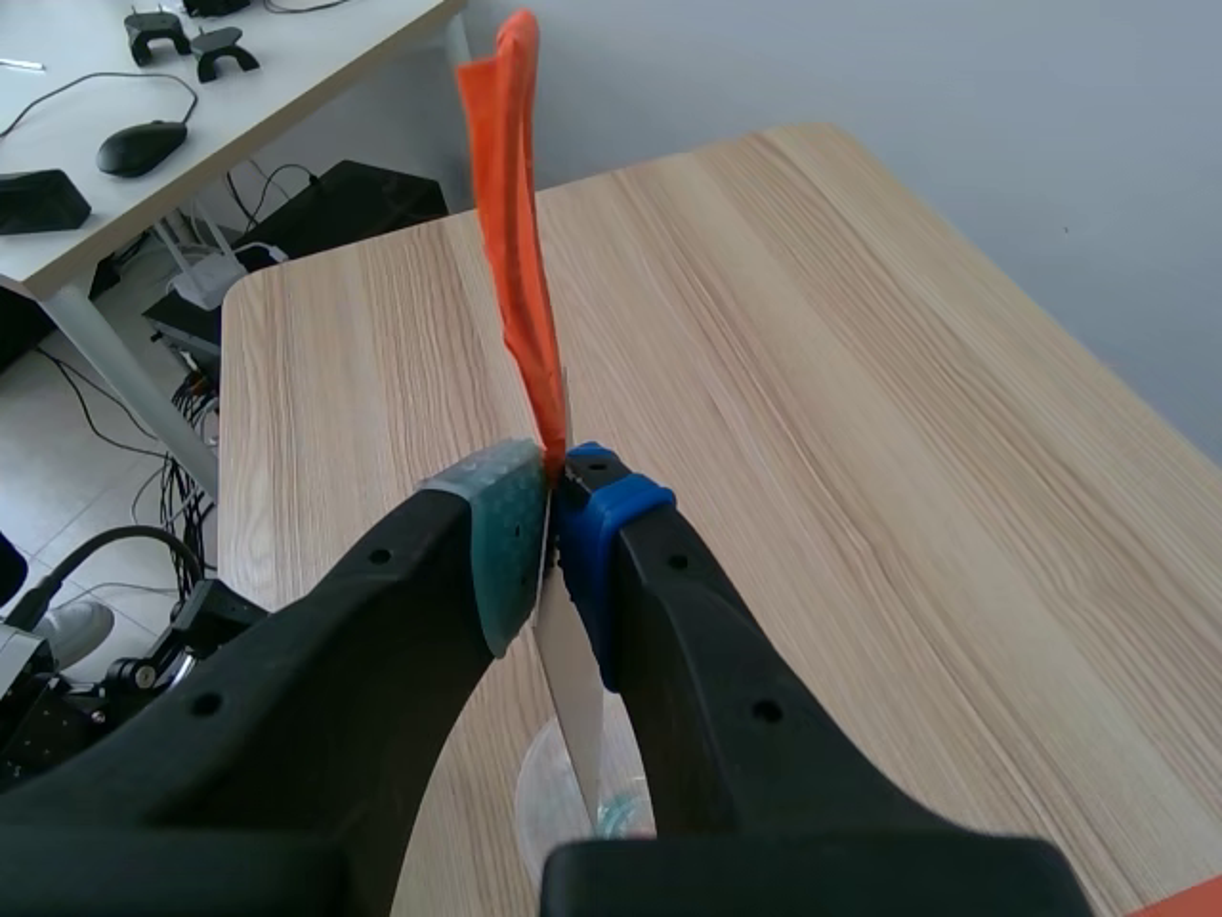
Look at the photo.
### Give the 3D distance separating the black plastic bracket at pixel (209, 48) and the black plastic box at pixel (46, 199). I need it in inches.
12.1

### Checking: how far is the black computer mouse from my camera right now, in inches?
31.8

